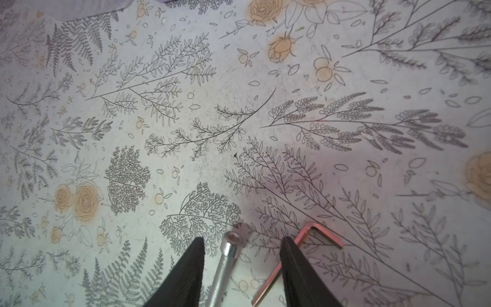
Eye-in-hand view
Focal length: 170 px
The silver bolt lies at roughly 4.6 in from the camera.
In the left-right direction, the silver bolt is displaced from the claw by 0.2 in to the left.
